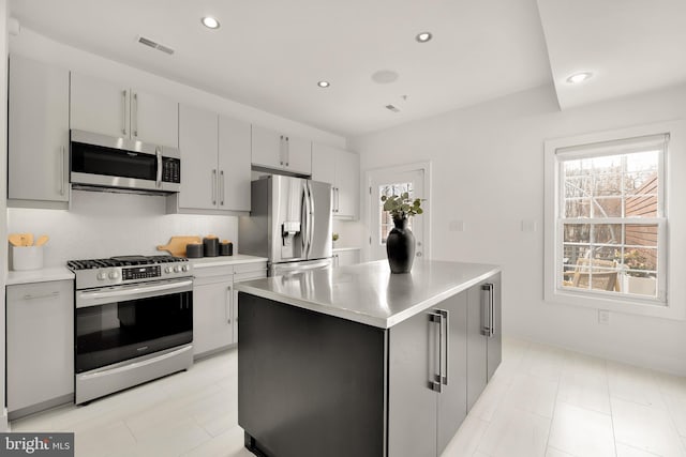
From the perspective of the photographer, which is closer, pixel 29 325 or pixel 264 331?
pixel 264 331

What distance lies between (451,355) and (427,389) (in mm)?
322

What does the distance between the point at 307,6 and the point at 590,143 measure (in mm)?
2833

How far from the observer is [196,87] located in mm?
3320

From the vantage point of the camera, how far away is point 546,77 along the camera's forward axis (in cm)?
307

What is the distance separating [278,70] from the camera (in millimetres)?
2957

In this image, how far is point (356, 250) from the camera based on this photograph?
479cm

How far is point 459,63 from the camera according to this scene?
2.81 m

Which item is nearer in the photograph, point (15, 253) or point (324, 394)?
point (324, 394)

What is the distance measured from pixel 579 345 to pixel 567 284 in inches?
23.2

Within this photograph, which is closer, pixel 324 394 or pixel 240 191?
pixel 324 394

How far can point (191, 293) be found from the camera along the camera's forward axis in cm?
273

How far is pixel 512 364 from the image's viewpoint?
2.77 metres

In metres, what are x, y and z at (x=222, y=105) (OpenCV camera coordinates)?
(-1.36, -1.39, 3.58)

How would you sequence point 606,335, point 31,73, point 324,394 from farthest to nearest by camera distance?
point 606,335 > point 31,73 > point 324,394

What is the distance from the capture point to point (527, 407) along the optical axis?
6.88ft

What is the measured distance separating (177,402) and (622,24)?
3661 millimetres

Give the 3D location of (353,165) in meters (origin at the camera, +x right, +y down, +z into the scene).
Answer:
(0.16, -0.97, 4.84)

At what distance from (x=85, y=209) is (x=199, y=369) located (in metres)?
1.68

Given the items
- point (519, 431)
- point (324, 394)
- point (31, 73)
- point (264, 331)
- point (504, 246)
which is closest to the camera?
point (324, 394)

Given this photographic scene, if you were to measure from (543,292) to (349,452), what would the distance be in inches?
115

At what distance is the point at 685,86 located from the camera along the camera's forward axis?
260 cm

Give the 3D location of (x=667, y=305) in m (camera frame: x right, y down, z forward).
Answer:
(2.76, 0.66, 2.70)
